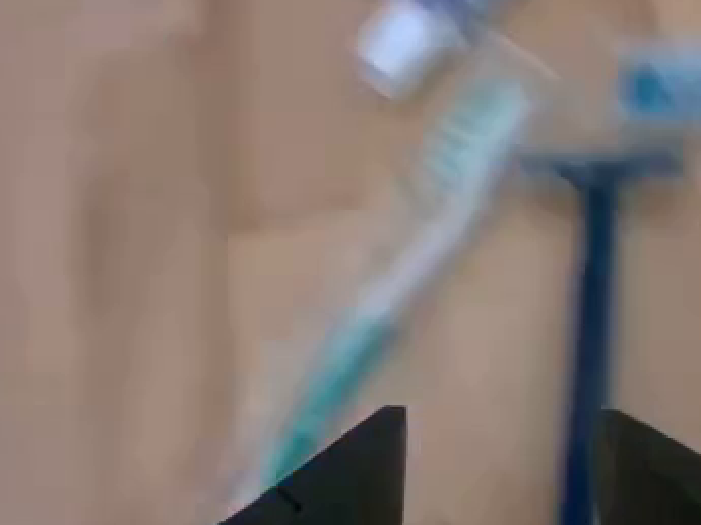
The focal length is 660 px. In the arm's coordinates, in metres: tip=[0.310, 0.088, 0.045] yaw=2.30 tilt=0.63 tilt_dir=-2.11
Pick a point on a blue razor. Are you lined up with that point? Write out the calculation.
Blue razor: pixel (588, 365)
Where the gripper would land, going straight down: (542, 448)
Offset right in the picture ≈ 0.012 m
Offset up in the picture ≈ 0.020 m
Picture right, in the arm's axes = (cos(yaw), sin(yaw)) = (cos(2.30), sin(2.30)) = (-0.666, 0.746)
Picture up, in the arm's axes = (-sin(yaw), cos(yaw)) = (-0.746, -0.666)
Move = offset right × picture right + offset up × picture up = 0.012 × (-0.666, 0.746) + 0.020 × (-0.746, -0.666) = (-0.023, -0.004) m
Goal = tip + move = (0.310, 0.088) + (-0.023, -0.004) = (0.287, 0.084) m
Distance to move = √((-0.023)² + (-0.004)²) = 0.023 m
Lined up (within 0.02 m)? 0.023 ≥ 0.02, so no
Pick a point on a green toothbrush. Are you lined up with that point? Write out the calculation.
Green toothbrush: pixel (391, 283)
Where the gripper would land, going straight down: (542, 448)
Offset right in the picture ≈ -0.039 m
Offset up in the picture ≈ 0.045 m
Picture right, in the arm's axes = (cos(yaw), sin(yaw)) = (cos(2.30), sin(2.30)) = (-0.666, 0.746)
Picture up, in the arm's axes = (-sin(yaw), cos(yaw)) = (-0.746, -0.666)
Move = offset right × picture right + offset up × picture up = -0.039 × (-0.666, 0.746) + 0.045 × (-0.746, -0.666) = (-0.008, -0.059) m
Goal = tip + move = (0.310, 0.088) + (-0.008, -0.059) = (0.302, 0.029) m
Distance to move = √((-0.008)² + (-0.059)²) = 0.060 m
Lined up (within 0.02 m)? 0.060 ≥ 0.02, so no
